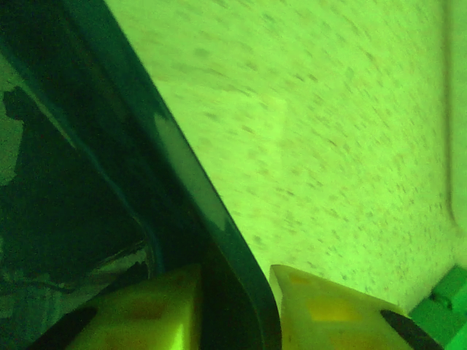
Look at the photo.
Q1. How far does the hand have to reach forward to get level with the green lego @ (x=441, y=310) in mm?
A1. 88 mm

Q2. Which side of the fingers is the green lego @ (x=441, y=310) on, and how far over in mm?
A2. right: 165 mm

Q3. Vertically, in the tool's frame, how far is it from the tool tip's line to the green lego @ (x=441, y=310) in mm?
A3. down: 127 mm

